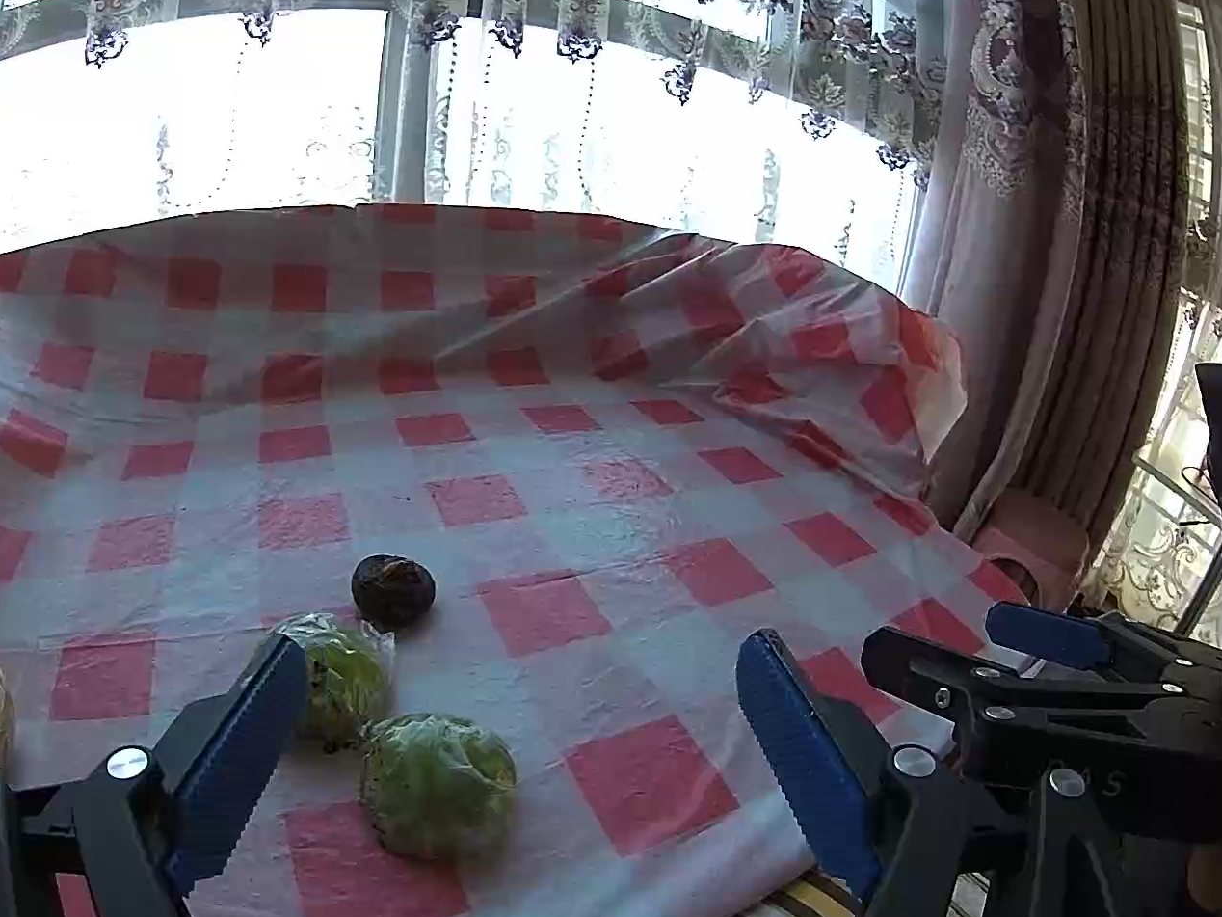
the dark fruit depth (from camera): 0.279 m.
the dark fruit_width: 0.040 m.
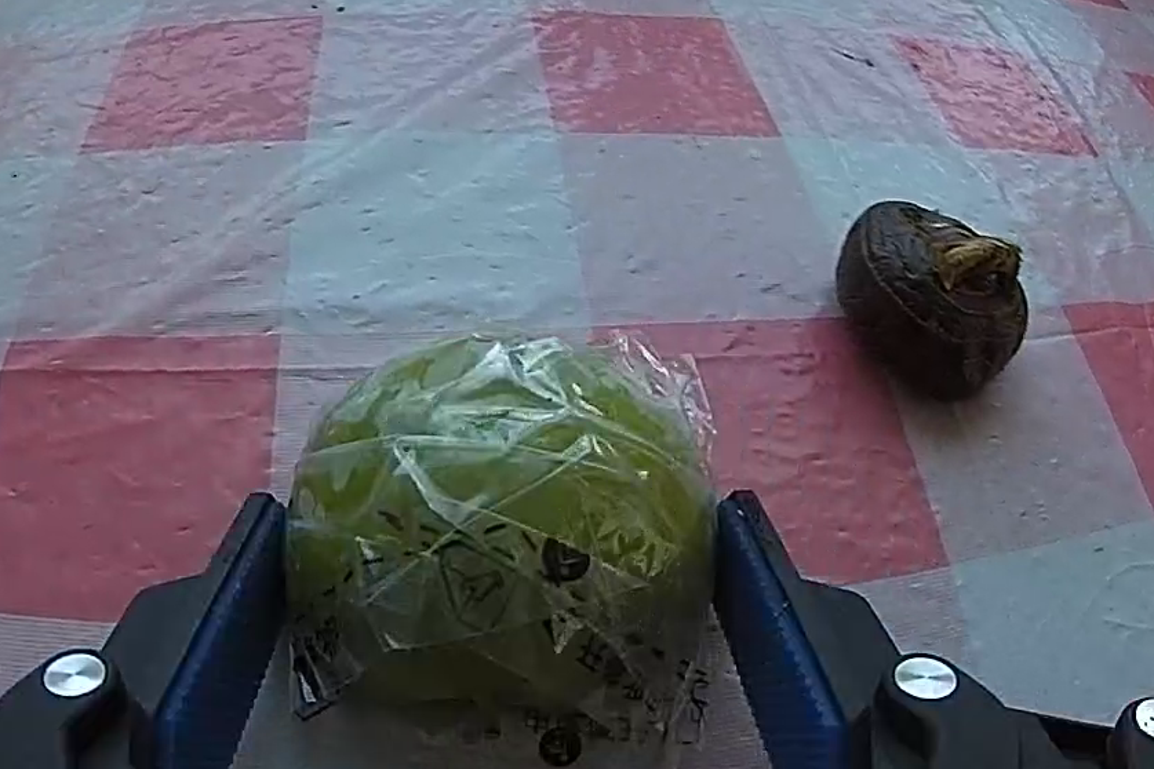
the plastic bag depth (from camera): 0.091 m.
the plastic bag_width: 0.053 m.
